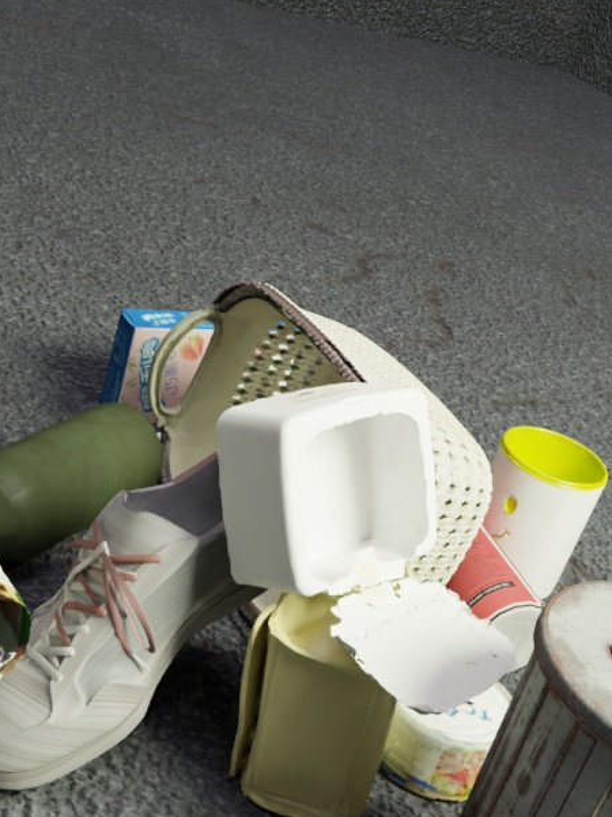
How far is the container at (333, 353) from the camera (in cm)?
83.9
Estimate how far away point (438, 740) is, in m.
0.719
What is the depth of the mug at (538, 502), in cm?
93.6
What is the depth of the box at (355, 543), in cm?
63.4
